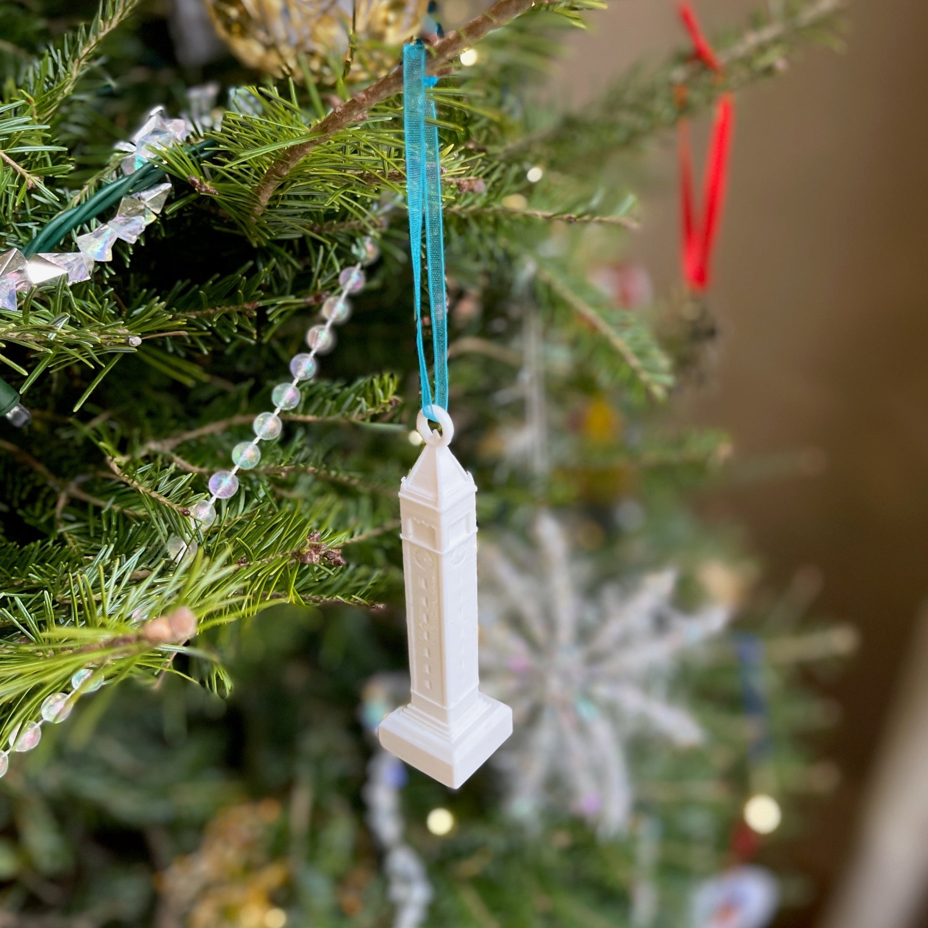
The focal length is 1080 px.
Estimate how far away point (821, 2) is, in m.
0.33
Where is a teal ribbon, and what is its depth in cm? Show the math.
Pixel: (430, 211)
Endpoints: (414, 45), (433, 417)
Apparent size = √((433 - 414)² + (417 - 45)²) = 372 px
Actual size ≈ 7.3 cm
Distance = focal length · actual size / apparent size = 1080 · 7.3 / 372 = 21.2 cm
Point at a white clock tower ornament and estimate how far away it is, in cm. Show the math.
Pixel: (443, 620)
Endpoints: (437, 406), (448, 784)
Apparent size = √((448 - 437)² + (784 - 406)²) = 378 px
Actual size ≈ 8.3 cm
Distance = focal length · actual size / apparent size = 1080 · 8.3 / 378 = 23.7 cm
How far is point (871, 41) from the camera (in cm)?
51.2
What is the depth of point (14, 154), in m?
0.22
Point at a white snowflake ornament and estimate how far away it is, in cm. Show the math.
Pixel: (580, 672)
Endpoints: (550, 513), (605, 836)
Apparent size = √((605 - 550)² + (836 - 513)²) = 328 px
Actual size ≈ 11.9 cm
Distance = focal length · actual size / apparent size = 1080 · 11.9 / 328 = 39.2 cm
